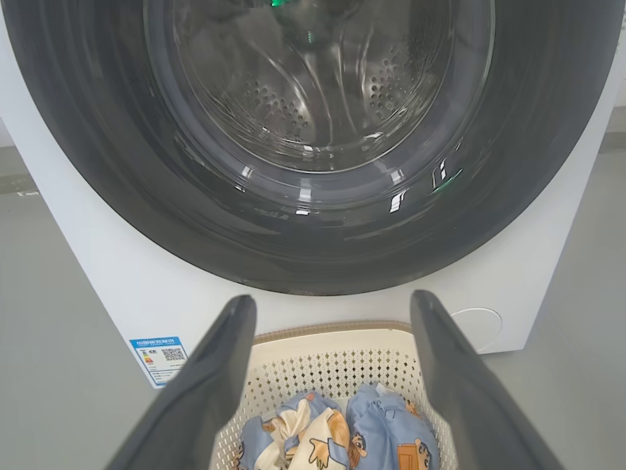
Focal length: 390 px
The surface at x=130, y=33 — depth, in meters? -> Approx. 0.33 m.
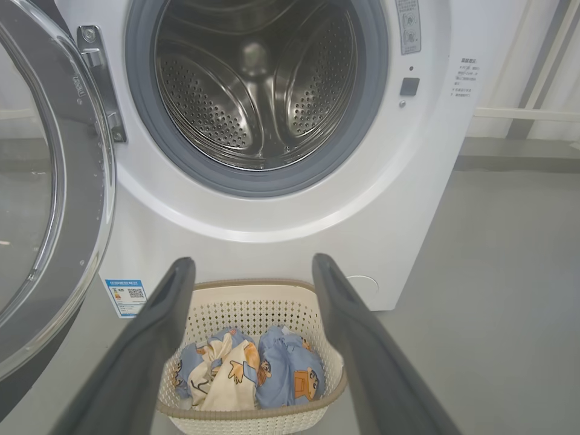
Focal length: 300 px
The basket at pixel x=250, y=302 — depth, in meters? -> Approx. 0.57 m.
